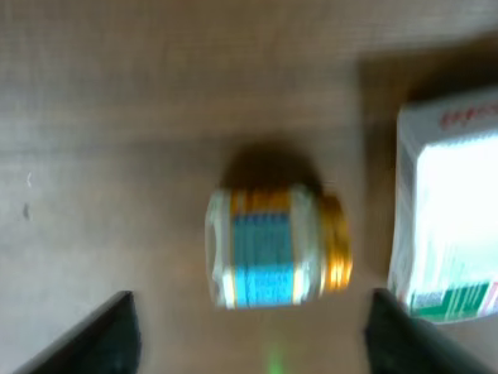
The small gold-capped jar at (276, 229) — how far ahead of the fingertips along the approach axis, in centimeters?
approx. 5.1 centimeters
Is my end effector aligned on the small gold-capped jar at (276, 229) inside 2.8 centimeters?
yes
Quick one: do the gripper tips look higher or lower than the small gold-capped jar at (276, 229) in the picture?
lower
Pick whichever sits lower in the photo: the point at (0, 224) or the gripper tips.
the gripper tips
